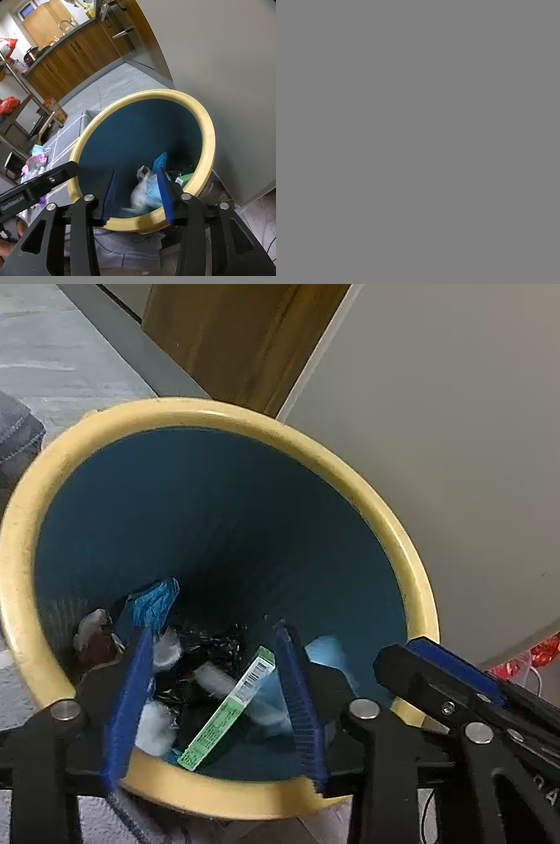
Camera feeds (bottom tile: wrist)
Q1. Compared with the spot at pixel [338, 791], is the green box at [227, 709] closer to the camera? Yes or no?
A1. No

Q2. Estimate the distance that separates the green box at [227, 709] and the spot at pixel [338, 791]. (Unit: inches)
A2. 9.9

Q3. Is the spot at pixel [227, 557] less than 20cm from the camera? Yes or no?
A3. No

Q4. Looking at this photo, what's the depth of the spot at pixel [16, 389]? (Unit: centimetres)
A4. 51.8

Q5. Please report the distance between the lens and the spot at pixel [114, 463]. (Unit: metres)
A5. 0.222

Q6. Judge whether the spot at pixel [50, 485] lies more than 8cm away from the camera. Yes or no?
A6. Yes

